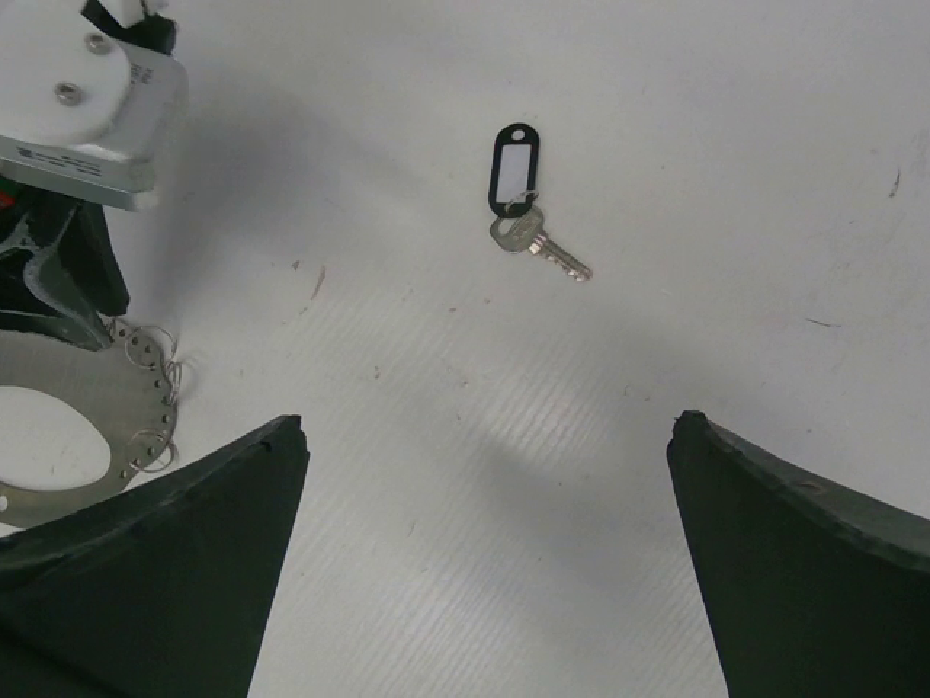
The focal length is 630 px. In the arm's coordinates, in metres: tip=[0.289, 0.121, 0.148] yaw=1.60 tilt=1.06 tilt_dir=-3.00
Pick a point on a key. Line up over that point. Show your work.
Key: pixel (523, 239)
Spot straight below the gripper: (549, 444)
Gap right in the image ≈ -0.010 m
Gap up in the image ≈ 0.095 m
Image right, in the arm's axes = (cos(yaw), sin(yaw)) = (cos(1.60), sin(1.60)) = (-0.029, 1.000)
Image up, in the arm's axes = (-sin(yaw), cos(yaw)) = (-1.000, -0.029)
Move = gap right * image right + gap up * image up = -0.010 * (-0.029, 1.000) + 0.095 * (-1.000, -0.029) = (-0.095, -0.013) m
Goal = tip + move = (0.289, 0.121) + (-0.095, -0.013) = (0.194, 0.108) m
Distance to move = sqrt((-0.095)^2 + (-0.013)^2) = 0.096 m
Lined up already (within 0.02 m)? 0.096 >= 0.02, so no
